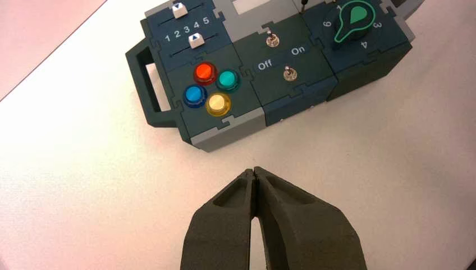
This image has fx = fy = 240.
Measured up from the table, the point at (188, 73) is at 3.3 in.
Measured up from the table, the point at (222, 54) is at 3.3 in.
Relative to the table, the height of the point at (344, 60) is 3.4 in.
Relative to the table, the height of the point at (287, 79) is 3.4 in.
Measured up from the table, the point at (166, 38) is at 3.3 in.
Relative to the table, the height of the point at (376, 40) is 3.4 in.
